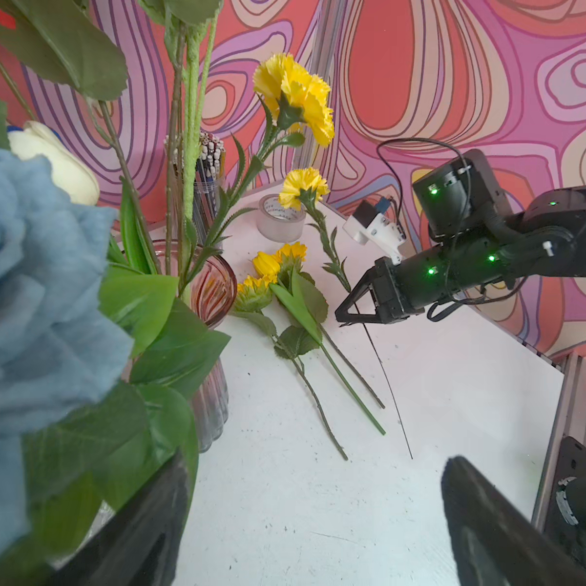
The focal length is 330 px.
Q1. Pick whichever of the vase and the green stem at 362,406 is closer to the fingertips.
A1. The vase

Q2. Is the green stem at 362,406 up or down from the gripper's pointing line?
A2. Down

